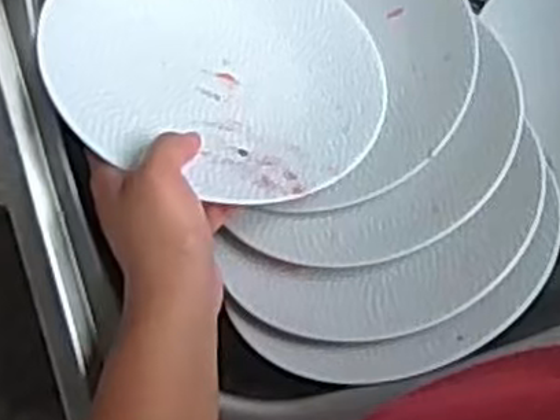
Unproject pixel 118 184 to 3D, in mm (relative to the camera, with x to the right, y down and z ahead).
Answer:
(-82, -14, 532)

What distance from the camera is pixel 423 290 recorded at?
1.820 ft

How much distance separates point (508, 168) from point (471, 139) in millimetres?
29

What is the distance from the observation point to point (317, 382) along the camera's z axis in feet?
1.809

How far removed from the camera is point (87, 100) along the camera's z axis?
565mm

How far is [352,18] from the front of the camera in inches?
25.18

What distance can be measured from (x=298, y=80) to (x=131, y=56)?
0.330ft

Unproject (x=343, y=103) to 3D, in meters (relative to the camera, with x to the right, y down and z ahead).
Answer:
(0.039, -0.065, 0.611)

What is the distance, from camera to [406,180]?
1.936 ft

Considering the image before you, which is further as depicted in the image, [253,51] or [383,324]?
[253,51]

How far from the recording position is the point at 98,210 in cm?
55.3

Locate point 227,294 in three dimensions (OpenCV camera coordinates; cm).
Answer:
(-2.9, 4.7, 57.6)

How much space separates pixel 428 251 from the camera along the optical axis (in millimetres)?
567

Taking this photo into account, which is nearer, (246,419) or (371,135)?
(246,419)

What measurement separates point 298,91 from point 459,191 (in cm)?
11.7

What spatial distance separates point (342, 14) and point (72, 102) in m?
0.184

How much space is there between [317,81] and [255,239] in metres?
0.106

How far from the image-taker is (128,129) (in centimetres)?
56.6

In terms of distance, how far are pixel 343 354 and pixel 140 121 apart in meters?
0.172

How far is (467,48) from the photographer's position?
0.610 m
